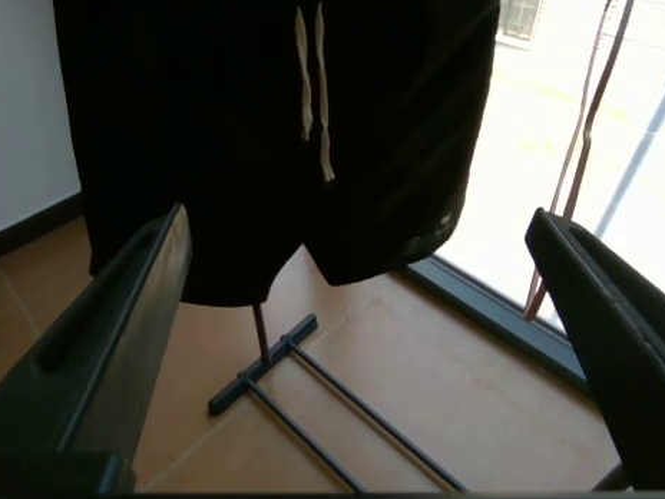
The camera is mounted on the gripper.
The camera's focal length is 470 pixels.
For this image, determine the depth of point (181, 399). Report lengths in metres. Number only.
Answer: 1.31
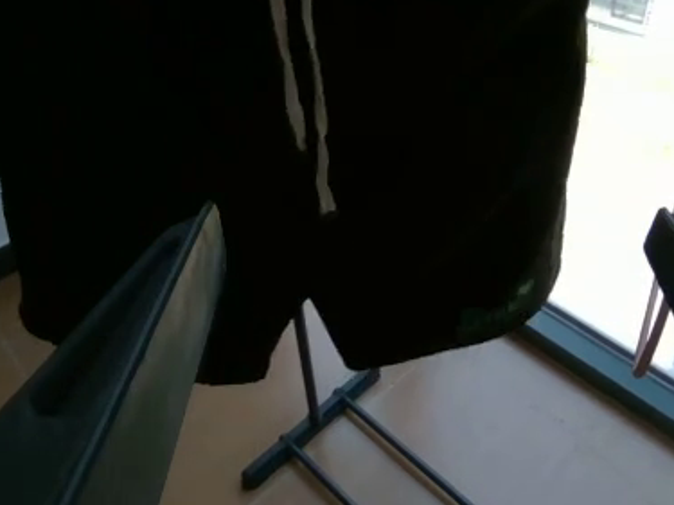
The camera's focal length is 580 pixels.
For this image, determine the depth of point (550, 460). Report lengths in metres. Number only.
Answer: 1.22
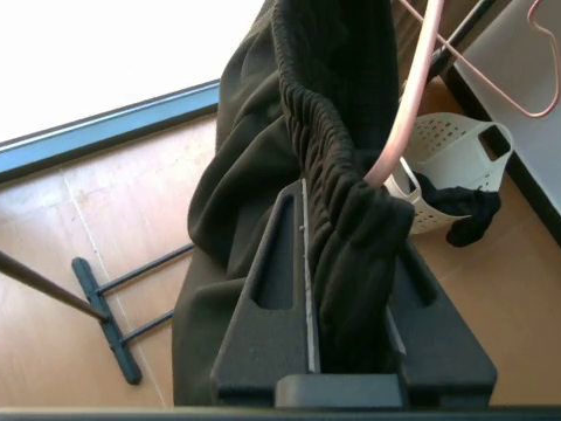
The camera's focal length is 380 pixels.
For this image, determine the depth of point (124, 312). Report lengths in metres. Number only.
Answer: 1.21
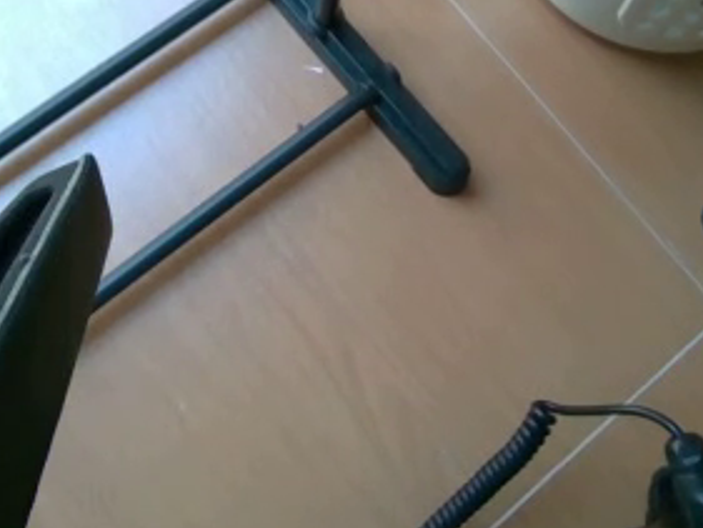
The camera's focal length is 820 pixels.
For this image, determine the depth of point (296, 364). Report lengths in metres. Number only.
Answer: 0.76
